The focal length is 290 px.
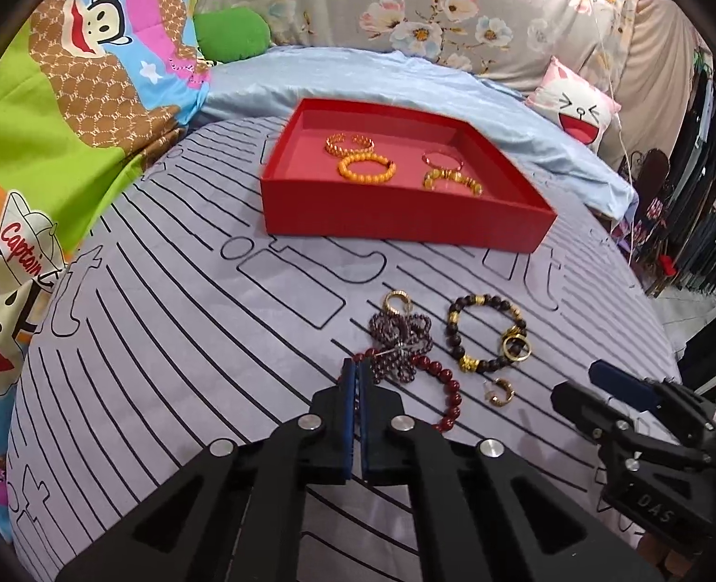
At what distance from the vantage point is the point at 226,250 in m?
0.19

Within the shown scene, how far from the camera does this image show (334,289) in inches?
7.25

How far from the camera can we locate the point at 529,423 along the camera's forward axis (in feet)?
0.46

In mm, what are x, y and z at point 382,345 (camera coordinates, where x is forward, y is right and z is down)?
(164, 14, 32)

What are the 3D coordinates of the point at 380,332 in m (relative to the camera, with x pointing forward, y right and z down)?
(0.165, 0.013, 0.024)

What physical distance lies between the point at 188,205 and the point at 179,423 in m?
0.19

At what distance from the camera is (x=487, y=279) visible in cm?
20.9

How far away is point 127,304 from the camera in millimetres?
152

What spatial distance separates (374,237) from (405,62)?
1.08 meters

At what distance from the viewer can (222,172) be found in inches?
10.36

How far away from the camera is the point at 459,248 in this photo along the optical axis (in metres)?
0.23

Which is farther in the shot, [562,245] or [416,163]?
[416,163]

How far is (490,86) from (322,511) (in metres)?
1.42

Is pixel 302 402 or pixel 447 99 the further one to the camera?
pixel 447 99

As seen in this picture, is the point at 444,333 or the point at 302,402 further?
the point at 444,333

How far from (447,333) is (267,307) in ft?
0.37

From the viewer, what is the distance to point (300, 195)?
17.9 cm

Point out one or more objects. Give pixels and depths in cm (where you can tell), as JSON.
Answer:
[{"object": "red bead bracelet", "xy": [450, 390]}, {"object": "bed", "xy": [195, 324], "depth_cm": 15.4}]
